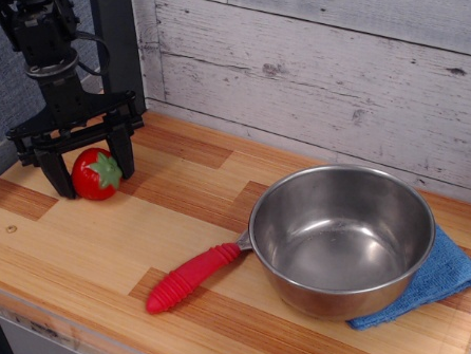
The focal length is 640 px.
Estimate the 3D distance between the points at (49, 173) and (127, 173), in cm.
6.2
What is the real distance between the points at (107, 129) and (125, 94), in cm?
3.1
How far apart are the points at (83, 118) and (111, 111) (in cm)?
2.9
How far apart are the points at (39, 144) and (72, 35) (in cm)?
8.9
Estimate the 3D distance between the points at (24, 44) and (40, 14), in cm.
2.3
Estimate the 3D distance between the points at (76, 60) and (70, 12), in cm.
3.3
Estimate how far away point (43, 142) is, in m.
0.49
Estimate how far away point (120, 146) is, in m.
0.51
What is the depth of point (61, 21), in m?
0.44
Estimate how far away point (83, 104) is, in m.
0.48
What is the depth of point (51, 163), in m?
0.49
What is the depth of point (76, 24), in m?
0.47
